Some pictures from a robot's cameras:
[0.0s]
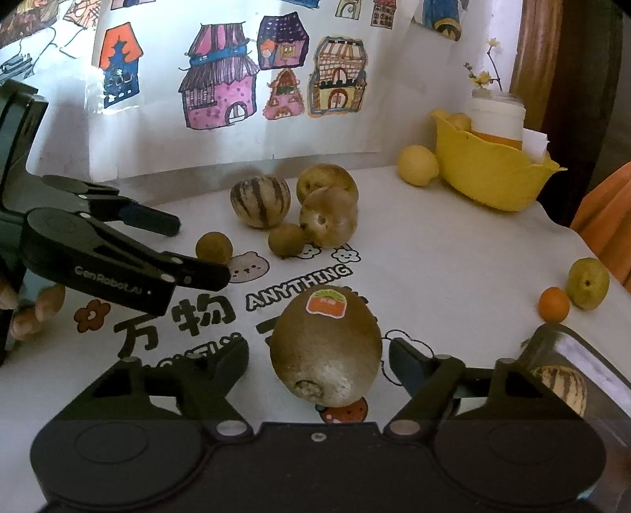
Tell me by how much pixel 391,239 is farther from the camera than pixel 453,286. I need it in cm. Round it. It's 4cm deeper.
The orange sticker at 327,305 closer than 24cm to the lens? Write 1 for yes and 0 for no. 1
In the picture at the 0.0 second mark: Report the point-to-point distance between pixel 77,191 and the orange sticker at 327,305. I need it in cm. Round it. The distance is about 19cm.
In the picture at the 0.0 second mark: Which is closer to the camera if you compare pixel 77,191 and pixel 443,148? That's pixel 77,191.
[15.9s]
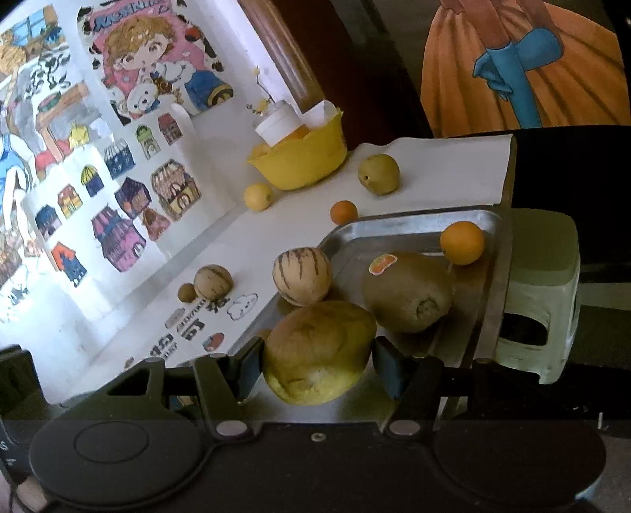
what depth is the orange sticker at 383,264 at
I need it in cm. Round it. 18cm, roughly.
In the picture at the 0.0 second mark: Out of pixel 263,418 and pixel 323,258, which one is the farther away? My answer is pixel 323,258.
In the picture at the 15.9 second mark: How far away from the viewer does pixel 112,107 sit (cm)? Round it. Around 37cm.
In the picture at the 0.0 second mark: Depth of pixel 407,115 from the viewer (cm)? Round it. I'd say 38cm.
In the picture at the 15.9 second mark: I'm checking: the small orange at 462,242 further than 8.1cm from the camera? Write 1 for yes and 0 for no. 1
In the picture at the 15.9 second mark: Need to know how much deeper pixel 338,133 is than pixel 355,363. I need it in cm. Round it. Around 37cm, I think.
